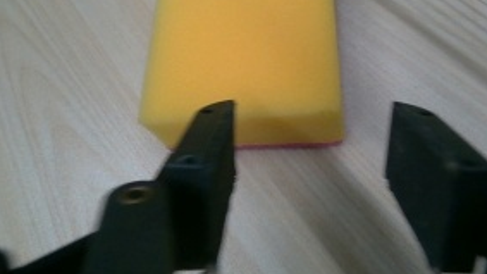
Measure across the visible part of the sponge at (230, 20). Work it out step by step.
Physical size: about 6.7 cm
Edge pixels: (156, 22), (334, 19)
Size in the image = sqrt((334 - 156)^2 + (22 - 19)^2) = 178 px
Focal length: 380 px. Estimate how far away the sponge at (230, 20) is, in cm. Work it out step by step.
Distance from the camera = focal length * physical size / size in the image = 380 * 6.7 / 178 = 14.3 cm
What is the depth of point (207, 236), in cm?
7.2
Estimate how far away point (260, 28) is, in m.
0.133
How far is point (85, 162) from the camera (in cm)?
15.9
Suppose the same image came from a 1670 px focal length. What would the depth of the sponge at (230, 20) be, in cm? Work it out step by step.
Distance from the camera = focal length * physical size / size in the image = 1670 * 6.7 / 178 = 62.9 cm
